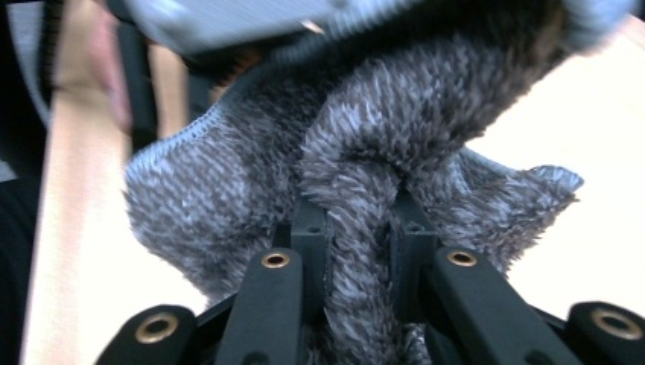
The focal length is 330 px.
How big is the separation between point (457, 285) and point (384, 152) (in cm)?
3.8

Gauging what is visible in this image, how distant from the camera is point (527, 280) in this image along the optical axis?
0.19 m

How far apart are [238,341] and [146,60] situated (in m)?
0.10

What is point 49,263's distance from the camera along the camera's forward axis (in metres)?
0.17

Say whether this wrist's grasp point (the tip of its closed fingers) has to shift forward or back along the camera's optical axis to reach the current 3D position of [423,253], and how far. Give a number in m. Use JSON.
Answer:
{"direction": "back", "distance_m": 0.036}

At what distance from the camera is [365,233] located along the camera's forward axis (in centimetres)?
8.2

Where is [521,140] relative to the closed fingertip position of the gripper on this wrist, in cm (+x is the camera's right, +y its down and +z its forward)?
(14.5, -4.1, 14.0)

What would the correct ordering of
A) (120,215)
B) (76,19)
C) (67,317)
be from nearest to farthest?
(67,317), (120,215), (76,19)

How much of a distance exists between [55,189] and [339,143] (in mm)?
192

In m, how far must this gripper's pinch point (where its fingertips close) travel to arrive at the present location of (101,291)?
0.14

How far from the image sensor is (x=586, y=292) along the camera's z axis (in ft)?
0.62

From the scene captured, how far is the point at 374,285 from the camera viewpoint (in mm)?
79

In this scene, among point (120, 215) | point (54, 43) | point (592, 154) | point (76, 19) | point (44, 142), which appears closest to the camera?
point (120, 215)

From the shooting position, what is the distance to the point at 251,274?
66mm

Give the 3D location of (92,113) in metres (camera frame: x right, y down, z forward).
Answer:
(-0.157, -0.048, 0.225)

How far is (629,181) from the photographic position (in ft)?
0.79

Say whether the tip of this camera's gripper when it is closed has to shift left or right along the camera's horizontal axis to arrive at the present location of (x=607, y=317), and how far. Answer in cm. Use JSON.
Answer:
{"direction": "right", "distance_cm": 4.1}

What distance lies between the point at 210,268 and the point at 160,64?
0.723 feet

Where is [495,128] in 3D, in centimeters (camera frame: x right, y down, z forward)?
(13.6, -4.3, 25.6)

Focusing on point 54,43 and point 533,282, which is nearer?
point 533,282

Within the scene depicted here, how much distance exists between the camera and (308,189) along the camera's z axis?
0.09m

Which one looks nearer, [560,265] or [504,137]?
[560,265]

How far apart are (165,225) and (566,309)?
20.9cm

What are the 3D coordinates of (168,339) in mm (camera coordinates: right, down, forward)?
(-25, 26, 54)

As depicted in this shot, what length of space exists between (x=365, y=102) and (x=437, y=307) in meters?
0.05

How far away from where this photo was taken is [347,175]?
0.289 feet

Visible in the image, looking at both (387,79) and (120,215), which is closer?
(387,79)
